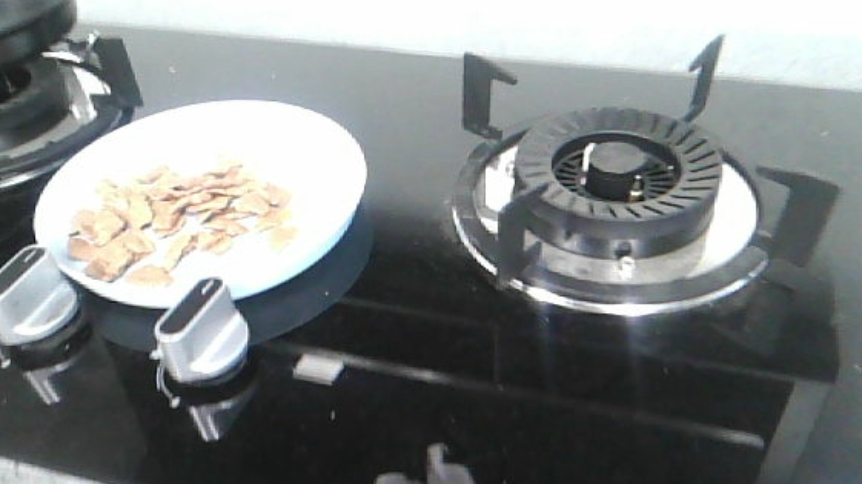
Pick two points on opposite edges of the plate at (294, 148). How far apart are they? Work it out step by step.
True size ≈ 18.1 cm
Edges: (35, 222), (363, 184)
Size in the image = √((363 - 35)² + (222 - 184)²) = 330 px
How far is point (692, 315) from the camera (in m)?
0.369
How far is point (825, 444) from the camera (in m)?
0.311
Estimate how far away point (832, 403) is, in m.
0.326
